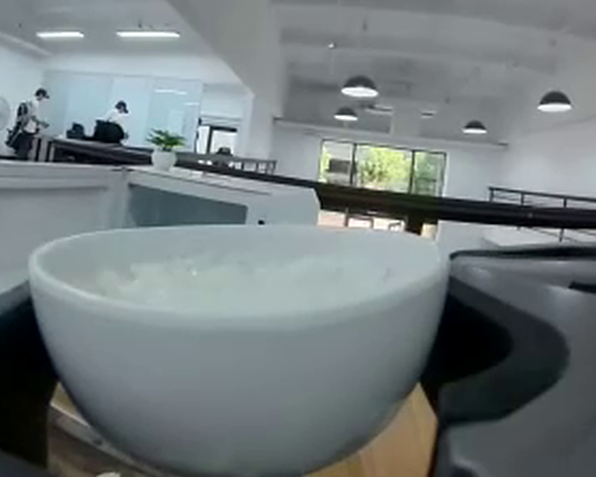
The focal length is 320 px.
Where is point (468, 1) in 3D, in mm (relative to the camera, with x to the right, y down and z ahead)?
(2610, -3061, 3566)

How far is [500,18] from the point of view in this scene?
3.605 metres

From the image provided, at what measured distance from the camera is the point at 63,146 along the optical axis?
1.134 m

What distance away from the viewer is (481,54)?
14.929 ft

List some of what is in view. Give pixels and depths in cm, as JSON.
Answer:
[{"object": "bowl", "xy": [240, 366], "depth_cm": 6.6}]

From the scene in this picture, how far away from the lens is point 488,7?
3.571 m

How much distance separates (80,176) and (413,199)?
0.998 m

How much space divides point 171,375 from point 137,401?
0.014 metres

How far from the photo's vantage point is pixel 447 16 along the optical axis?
12.295ft

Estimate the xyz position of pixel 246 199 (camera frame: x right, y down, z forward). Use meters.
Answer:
(-0.102, -0.075, 0.649)

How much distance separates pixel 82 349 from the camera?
2.75 inches

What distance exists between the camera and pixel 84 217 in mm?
561

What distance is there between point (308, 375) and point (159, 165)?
2.494 ft

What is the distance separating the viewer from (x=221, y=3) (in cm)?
230.6
